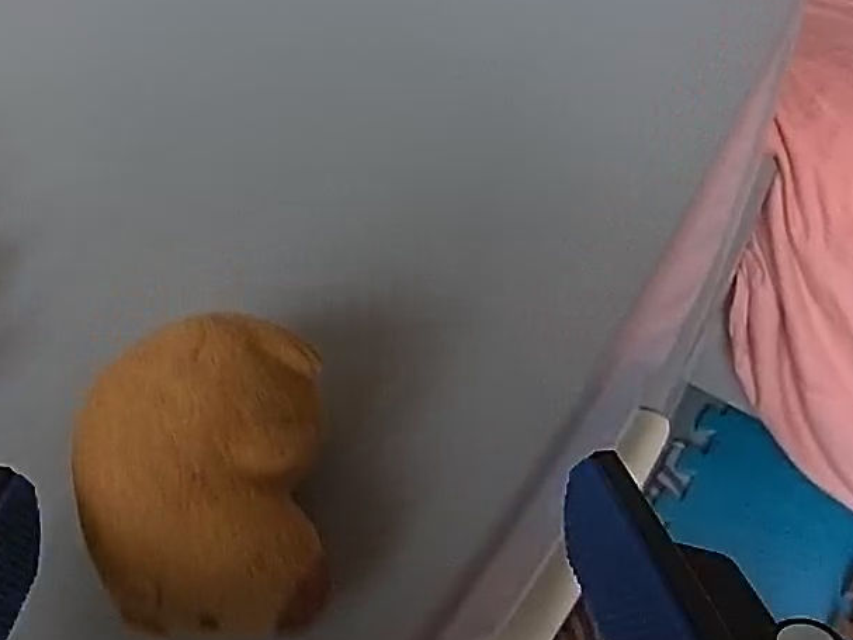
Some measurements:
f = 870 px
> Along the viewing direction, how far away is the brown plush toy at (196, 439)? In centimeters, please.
10.9 centimeters
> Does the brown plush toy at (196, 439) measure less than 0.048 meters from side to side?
Yes
